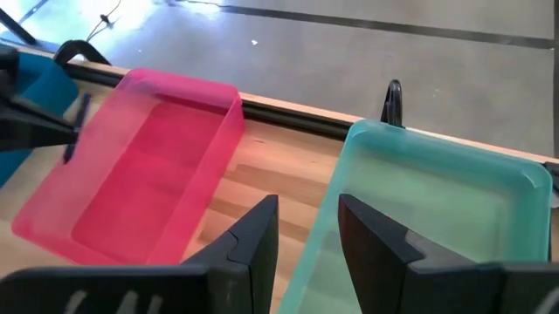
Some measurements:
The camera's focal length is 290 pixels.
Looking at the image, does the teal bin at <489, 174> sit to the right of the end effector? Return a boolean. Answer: True
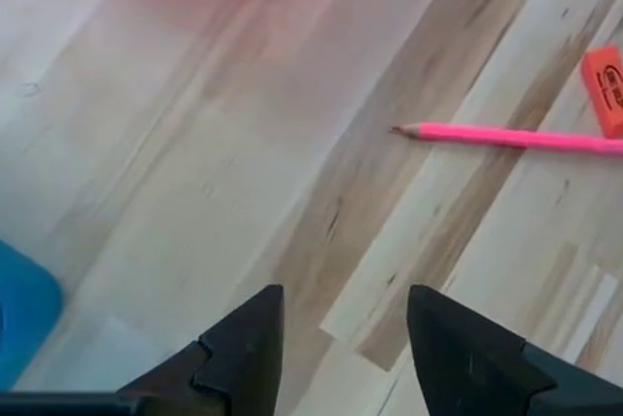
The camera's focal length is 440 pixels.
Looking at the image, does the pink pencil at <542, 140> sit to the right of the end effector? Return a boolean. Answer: True
